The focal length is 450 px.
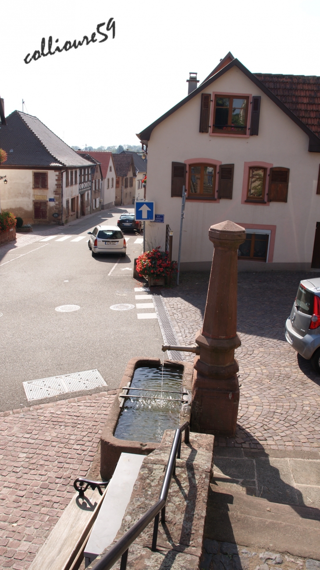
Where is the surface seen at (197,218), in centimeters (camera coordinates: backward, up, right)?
(-1791, 263, 151)

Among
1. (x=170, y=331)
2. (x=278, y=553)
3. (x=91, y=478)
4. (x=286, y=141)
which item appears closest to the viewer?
(x=278, y=553)

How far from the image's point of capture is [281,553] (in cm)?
307

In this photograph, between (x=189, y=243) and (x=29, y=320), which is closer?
(x=29, y=320)

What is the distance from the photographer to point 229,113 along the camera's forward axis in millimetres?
17031

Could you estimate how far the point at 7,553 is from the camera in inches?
173

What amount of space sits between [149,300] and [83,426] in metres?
7.54

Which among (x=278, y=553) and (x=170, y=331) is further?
(x=170, y=331)

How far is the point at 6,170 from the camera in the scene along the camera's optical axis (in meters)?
37.2

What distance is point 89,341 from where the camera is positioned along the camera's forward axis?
10383mm

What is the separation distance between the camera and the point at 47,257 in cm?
2250

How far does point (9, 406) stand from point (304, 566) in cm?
570

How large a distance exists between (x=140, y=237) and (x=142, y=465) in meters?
29.7

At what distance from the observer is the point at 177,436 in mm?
3682

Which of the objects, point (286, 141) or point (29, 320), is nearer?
point (29, 320)

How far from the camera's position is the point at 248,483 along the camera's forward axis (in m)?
5.06

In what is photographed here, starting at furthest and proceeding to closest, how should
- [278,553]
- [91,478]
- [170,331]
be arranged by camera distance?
[170,331]
[91,478]
[278,553]

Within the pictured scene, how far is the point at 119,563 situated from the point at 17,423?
4804 mm

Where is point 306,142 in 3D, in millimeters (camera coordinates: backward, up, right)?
(-17047, 5394, 5560)

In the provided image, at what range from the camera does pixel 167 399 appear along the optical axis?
21.1ft

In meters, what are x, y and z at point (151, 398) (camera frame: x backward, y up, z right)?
(-6.33, -1.60, -0.11)

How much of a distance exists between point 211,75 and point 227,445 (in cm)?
1959

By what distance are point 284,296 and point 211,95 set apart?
8.04m
